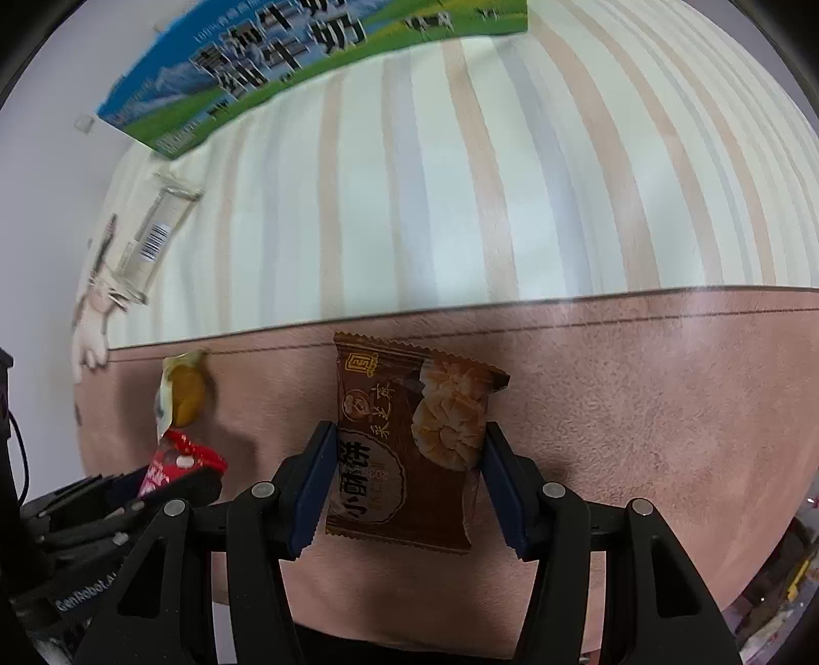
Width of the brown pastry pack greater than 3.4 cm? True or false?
True.
